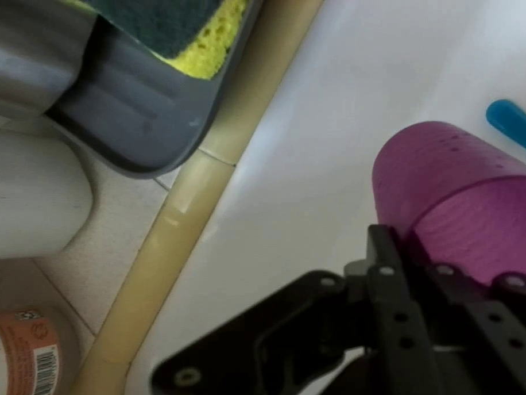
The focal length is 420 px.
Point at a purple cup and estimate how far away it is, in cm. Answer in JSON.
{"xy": [496, 222], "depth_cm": 19.5}
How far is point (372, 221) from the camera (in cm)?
37.1
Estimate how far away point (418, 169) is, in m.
0.168
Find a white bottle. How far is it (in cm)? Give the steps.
Position in the image: (16, 191)
Edge pixels: (16, 133), (16, 256)
Size in pixels = 256 - 133 = 123 px
True size ≈ 7.3 cm
Distance = focal length · true size / size in pixels = 420 · 7.3 / 123 = 24.9 cm
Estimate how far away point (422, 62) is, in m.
0.314
